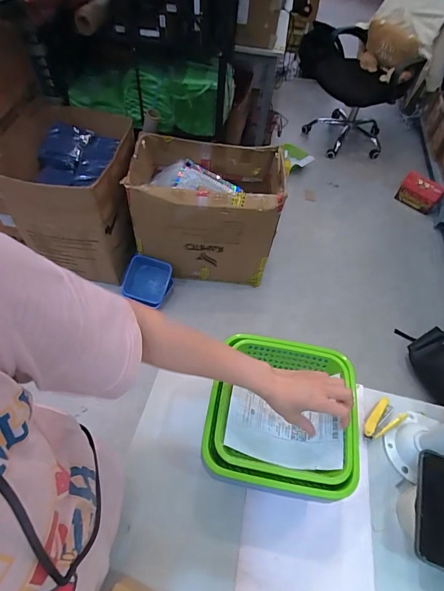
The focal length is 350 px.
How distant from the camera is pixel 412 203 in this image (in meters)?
2.161

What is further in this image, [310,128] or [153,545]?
[310,128]

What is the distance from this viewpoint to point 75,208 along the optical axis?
4.301 feet

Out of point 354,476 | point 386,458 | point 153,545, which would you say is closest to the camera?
point 354,476

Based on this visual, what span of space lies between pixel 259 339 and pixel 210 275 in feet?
3.665

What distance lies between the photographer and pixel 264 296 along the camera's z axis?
172.5cm

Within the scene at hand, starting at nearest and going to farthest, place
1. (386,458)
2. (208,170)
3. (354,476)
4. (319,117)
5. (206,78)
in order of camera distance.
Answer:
(354,476) → (386,458) → (206,78) → (208,170) → (319,117)

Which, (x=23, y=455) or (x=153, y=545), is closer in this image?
(x=23, y=455)

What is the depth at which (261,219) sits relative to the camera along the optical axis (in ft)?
4.553

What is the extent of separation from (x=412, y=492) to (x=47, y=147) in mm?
1704

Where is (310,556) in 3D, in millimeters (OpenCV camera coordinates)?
(135, 400, 535)

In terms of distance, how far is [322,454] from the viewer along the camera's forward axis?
1.745ft

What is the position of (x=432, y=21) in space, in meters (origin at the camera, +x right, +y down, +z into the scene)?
(1.246, -1.621, 2.069)

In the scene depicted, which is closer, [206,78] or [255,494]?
[255,494]

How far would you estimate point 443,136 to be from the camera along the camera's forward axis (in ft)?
7.466

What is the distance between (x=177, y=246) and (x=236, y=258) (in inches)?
10.67

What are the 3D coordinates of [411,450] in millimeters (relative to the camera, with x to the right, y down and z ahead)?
(335, 274, 618)

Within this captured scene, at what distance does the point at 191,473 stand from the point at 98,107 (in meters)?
1.544

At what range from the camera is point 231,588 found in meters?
0.508

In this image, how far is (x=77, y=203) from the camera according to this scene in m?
1.290

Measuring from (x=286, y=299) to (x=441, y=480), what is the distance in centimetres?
118.5

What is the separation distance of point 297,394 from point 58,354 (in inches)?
13.08

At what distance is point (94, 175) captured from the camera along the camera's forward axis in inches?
58.26
